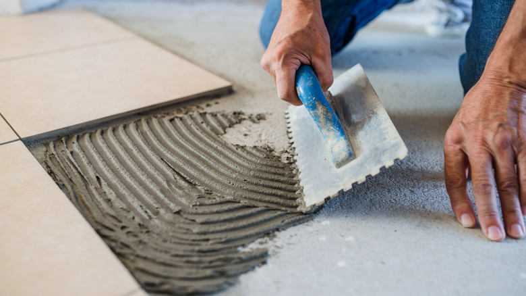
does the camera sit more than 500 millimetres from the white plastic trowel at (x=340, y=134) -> yes
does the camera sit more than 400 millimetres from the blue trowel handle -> yes
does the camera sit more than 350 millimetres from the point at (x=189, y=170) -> yes
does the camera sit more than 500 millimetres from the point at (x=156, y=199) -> yes
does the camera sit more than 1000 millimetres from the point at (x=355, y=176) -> no
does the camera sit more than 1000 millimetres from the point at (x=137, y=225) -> no
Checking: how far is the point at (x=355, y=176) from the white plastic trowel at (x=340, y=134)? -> Somewhere around 69 millimetres.
